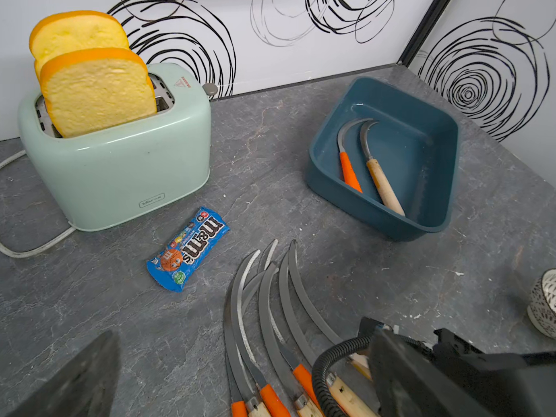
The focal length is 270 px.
Input: If this photo were rotated 180 degrees, would the toaster end up left of centre?
Output: No
Input: In a vertically flipped version of this photo, is the toaster on the right or left?
Output: Left
